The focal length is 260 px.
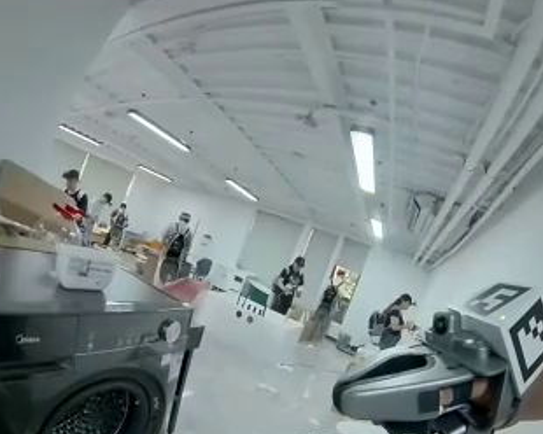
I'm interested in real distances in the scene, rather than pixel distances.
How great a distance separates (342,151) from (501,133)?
1634 mm

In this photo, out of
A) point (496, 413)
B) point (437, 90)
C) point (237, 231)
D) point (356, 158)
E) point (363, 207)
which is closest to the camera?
point (496, 413)

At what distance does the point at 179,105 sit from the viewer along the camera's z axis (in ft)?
11.533

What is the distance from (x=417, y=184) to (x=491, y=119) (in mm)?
1794

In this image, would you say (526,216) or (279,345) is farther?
(279,345)

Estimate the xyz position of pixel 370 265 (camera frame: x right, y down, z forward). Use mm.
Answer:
(1885, 859, 4789)

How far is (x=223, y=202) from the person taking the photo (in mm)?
5906

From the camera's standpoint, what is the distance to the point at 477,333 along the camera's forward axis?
0.163 metres

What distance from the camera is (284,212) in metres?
5.560

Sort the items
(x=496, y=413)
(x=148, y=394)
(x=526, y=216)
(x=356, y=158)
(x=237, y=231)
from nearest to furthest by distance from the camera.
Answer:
(x=496, y=413)
(x=148, y=394)
(x=526, y=216)
(x=356, y=158)
(x=237, y=231)

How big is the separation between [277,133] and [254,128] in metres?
0.323

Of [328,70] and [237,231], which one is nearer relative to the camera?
[328,70]

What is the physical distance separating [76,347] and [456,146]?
2681mm

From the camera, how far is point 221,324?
351.5cm

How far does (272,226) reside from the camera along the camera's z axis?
18.503ft

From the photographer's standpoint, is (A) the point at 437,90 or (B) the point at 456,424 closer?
(B) the point at 456,424

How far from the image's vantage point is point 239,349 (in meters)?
3.307

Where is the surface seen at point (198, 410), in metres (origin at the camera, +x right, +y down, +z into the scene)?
(-0.649, 1.494, 1.731)

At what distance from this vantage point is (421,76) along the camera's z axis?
1.648 meters

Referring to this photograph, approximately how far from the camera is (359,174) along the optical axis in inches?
106.51

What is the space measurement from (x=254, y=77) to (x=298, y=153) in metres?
1.326

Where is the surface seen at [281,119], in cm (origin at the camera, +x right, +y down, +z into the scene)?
(9.1, -109.2, 307.4)

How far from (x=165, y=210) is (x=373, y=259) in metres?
4.308
